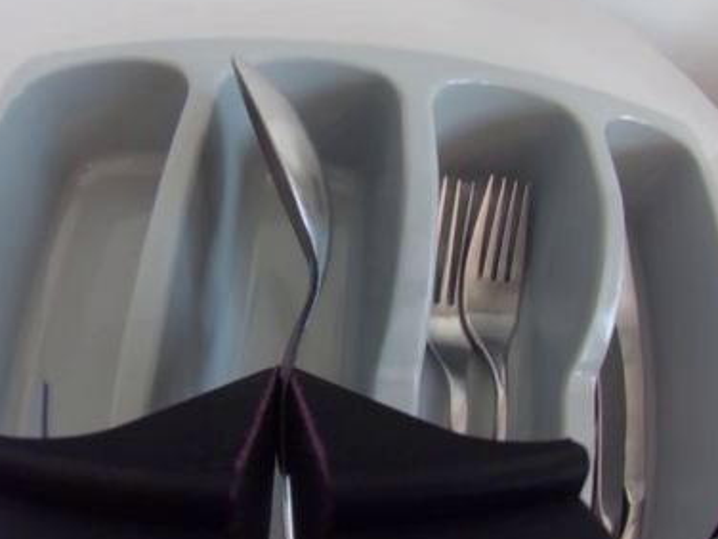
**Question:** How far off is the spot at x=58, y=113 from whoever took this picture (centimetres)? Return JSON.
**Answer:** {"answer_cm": 12.8}

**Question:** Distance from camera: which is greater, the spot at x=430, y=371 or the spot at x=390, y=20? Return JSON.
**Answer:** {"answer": "spot at x=390, y=20"}

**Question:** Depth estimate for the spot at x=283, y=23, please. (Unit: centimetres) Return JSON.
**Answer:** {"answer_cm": 21.6}

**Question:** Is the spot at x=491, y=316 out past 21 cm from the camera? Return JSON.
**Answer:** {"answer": false}

